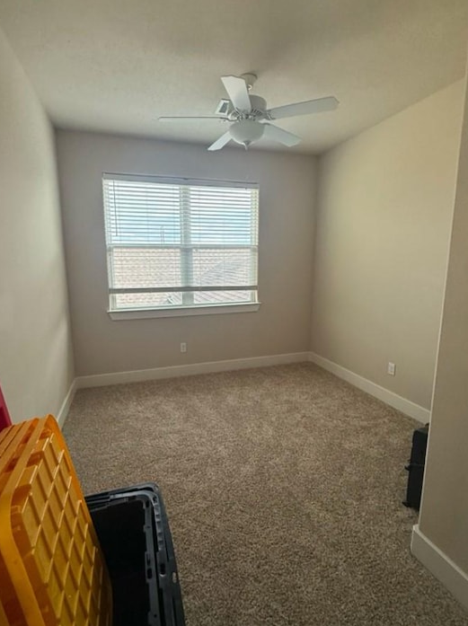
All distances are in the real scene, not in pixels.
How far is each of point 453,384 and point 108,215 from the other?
3.16 metres

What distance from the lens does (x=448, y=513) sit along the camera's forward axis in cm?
131

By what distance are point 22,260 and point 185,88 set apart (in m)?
1.67

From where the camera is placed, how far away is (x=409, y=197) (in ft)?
8.83

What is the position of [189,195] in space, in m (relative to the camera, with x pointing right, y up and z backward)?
(-0.52, 1.34, -3.35)

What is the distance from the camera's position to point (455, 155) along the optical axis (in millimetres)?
2325

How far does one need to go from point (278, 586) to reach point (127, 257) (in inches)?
117

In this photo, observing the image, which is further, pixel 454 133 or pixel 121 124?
pixel 121 124

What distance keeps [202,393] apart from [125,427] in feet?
2.88

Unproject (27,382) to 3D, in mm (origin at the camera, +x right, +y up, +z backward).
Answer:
(-1263, -421, -1747)

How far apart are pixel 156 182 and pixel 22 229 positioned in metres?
1.72

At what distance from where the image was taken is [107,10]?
4.70 ft

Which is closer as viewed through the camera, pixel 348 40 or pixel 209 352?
pixel 348 40

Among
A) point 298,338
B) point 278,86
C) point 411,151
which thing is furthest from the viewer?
point 298,338

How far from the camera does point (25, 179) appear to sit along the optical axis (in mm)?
1888

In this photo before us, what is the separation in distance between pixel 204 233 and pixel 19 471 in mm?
3082

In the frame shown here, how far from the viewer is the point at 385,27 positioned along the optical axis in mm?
1639

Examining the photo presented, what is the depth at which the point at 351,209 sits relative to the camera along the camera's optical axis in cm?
333

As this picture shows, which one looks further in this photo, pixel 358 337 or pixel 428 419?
pixel 358 337

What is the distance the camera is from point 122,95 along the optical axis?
2.21 metres

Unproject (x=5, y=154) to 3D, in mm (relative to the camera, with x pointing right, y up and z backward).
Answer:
(-1270, 883, -1571)

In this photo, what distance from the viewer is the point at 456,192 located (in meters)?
1.21

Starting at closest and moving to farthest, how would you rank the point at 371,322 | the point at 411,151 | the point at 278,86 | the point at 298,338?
the point at 278,86
the point at 411,151
the point at 371,322
the point at 298,338
